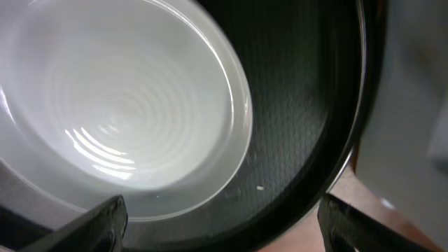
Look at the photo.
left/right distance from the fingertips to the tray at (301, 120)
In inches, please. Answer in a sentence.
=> Relative to the jaws, the side-to-side position of the tray at (301, 120) is 2.4 inches to the right.
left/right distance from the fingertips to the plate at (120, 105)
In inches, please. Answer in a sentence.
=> Relative to the jaws, the side-to-side position of the plate at (120, 105) is 3.1 inches to the left.
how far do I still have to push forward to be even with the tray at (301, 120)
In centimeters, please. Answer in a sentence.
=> The tray at (301, 120) lies ahead of the gripper tips, along the gripper axis, by 9.4 centimeters.
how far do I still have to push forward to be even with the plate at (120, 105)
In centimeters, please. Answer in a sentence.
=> Measured along the approach axis, the fingertips are short of the plate at (120, 105) by 8.9 centimeters.
